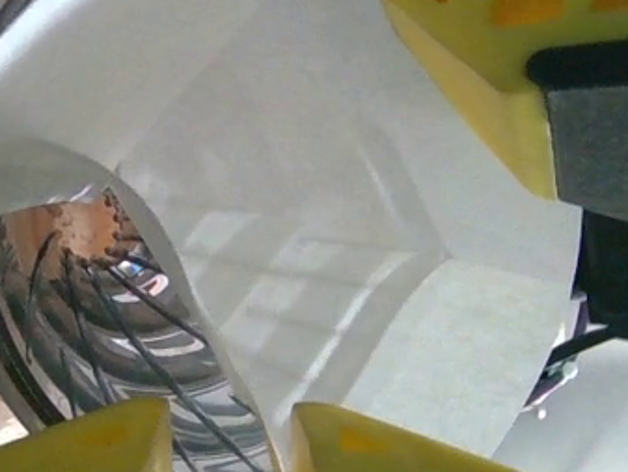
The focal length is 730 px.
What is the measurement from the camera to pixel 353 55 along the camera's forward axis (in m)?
0.127

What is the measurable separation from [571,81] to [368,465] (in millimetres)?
48

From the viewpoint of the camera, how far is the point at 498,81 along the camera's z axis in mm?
92

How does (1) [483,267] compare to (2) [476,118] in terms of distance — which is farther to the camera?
(1) [483,267]

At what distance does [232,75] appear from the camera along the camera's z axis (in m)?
0.131

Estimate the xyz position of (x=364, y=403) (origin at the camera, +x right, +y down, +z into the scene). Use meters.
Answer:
(0.010, 0.033, 0.151)

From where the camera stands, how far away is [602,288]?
1.088 feet

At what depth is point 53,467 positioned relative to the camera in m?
0.071

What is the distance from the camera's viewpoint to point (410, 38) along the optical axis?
4.45 inches

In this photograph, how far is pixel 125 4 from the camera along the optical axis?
92 millimetres

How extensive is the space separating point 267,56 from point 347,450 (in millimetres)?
74

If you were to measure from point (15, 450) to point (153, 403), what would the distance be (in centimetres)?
1.8

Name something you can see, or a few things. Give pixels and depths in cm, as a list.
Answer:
- coffee filter (258,99): 13.5 cm

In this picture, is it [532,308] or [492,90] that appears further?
[532,308]

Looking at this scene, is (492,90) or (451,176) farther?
(451,176)

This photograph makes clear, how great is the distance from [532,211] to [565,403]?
0.382m

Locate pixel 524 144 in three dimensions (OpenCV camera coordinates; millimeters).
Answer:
(28, -12, 100)

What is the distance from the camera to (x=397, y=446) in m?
0.080
